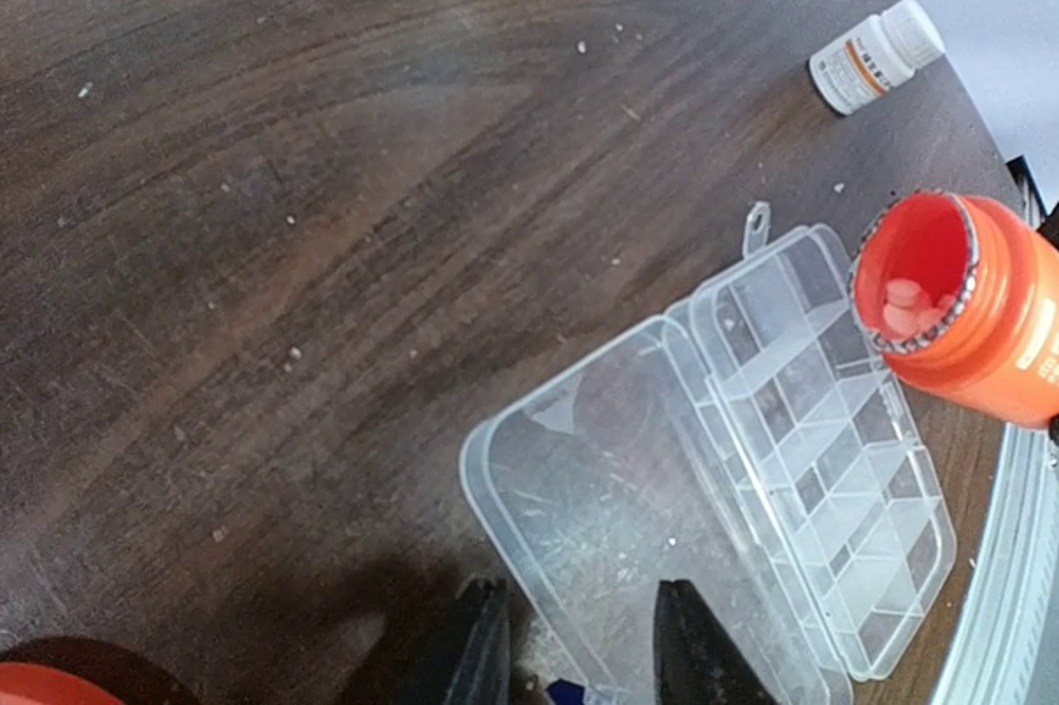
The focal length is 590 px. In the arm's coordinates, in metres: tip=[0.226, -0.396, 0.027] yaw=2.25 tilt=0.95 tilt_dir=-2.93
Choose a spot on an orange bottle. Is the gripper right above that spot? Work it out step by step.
Orange bottle: at (1023, 341)
Where the gripper would land: (532, 598)
Error right in the picture ≈ 0.087 m
Error up in the picture ≈ 0.048 m
Picture right, in the arm's axes = (cos(yaw), sin(yaw)) = (cos(2.25), sin(2.25)) = (-0.628, 0.778)
Picture up, in the arm's axes = (-sin(yaw), cos(yaw)) = (-0.778, -0.628)
Move = error right * picture right + error up * picture up = 0.087 * (-0.628, 0.778) + 0.048 * (-0.778, -0.628) = (-0.092, 0.038) m
Target = tip + move = (0.226, -0.396) + (-0.092, 0.038) = (0.134, -0.358) m
Length of the move = sqrt((-0.092)^2 + 0.038^2) = 0.100 m
Lined up (within 0.02 m)? 0.100 >= 0.02, so no
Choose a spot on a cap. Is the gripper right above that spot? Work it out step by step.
Cap: at (909, 28)
Where the gripper would land: (532, 598)
Error right in the picture ≈ 0.134 m
Error up in the picture ≈ 0.195 m
Picture right, in the arm's axes = (cos(yaw), sin(yaw)) = (cos(2.25), sin(2.25)) = (-0.628, 0.778)
Picture up, in the arm's axes = (-sin(yaw), cos(yaw)) = (-0.778, -0.628)
Move = error right * picture right + error up * picture up = 0.134 * (-0.628, 0.778) + 0.195 * (-0.778, -0.628) = (-0.236, -0.018) m
Target = tip + move = (0.226, -0.396) + (-0.236, -0.018) = (-0.010, -0.414) m
Length of the move = sqrt((-0.236)^2 + (-0.018)^2) = 0.237 m
Lined up (within 0.02 m)? 0.237 >= 0.02, so no
